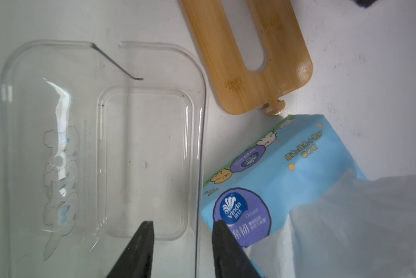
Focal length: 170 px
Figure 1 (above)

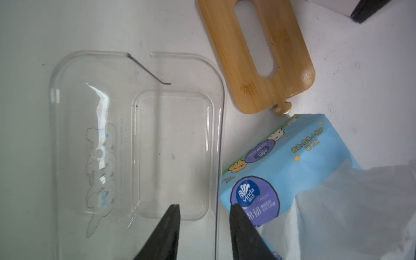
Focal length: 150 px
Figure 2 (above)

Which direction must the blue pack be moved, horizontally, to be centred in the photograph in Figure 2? left
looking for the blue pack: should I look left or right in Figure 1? right
